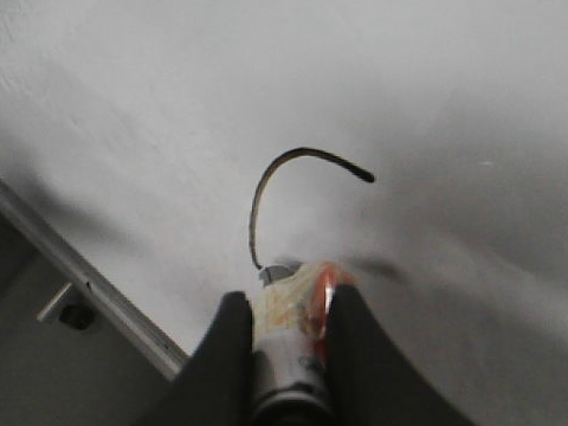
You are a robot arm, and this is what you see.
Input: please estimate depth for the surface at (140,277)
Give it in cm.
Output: ~26.6 centimeters
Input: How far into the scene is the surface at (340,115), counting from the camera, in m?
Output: ~0.172 meters
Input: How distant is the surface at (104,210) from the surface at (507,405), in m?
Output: ~0.182 meters
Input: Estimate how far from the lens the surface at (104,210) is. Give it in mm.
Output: ~266 millimeters
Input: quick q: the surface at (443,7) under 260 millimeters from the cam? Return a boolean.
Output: true
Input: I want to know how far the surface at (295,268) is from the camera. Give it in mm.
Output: ~207 millimeters
